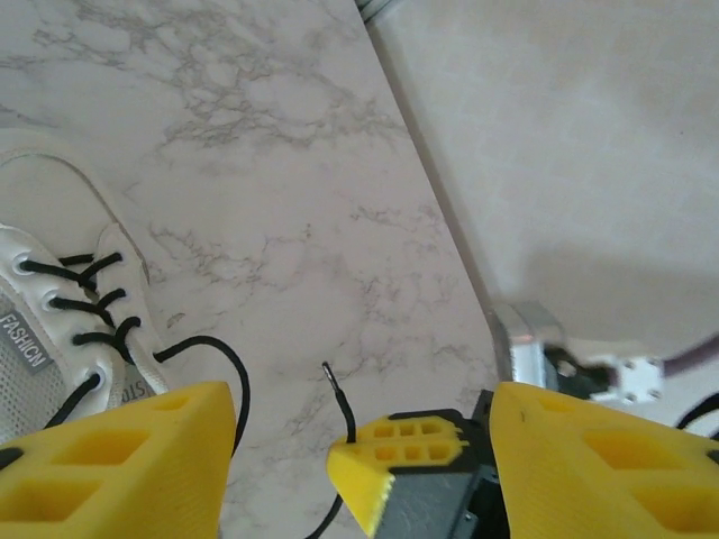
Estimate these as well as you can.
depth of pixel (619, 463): 7 centimetres
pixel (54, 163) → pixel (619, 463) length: 24 centimetres
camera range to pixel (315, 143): 44 centimetres
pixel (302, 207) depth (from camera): 40 centimetres
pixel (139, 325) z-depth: 19 centimetres
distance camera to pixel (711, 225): 48 centimetres
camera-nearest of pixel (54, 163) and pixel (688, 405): pixel (54, 163)
